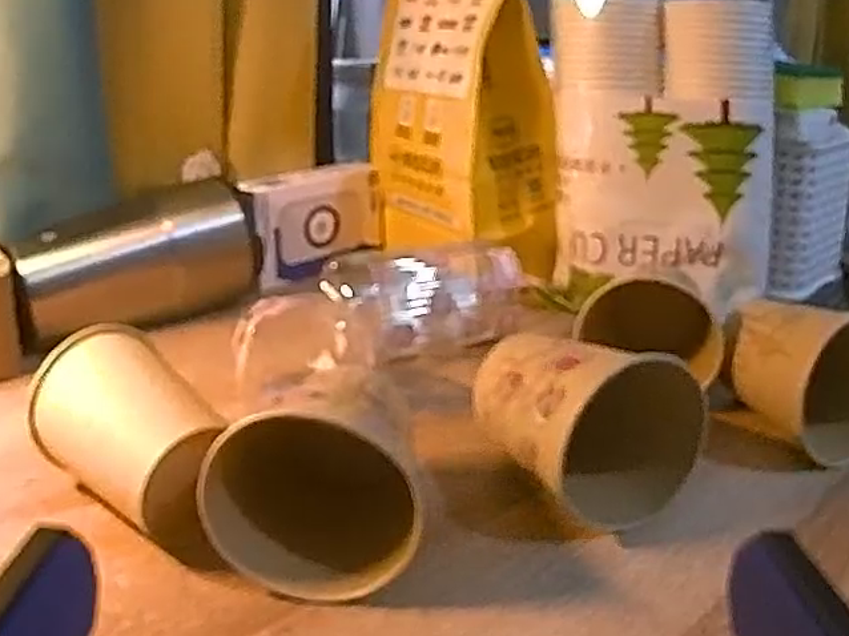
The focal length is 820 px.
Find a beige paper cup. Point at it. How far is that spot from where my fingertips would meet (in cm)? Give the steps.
Where the fingertips would meet: at (405, 535), depth ≈ 13.1 cm
Beige paper cup: at (607, 443), depth ≈ 33.1 cm
Ahead = object depth − fingertip depth = 33.1 − 13.1 = 20.0 cm
Right of the fingertips ≈ 8.4 cm
Down from the fingertips ≈ 1.6 cm
Total distance = √(ahead² + right² + down²) = √(20.0² + 8.4² + 1.6²) = 21.8 cm
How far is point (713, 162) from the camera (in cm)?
46.5
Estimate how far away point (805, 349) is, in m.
0.33
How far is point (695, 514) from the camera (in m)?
0.32
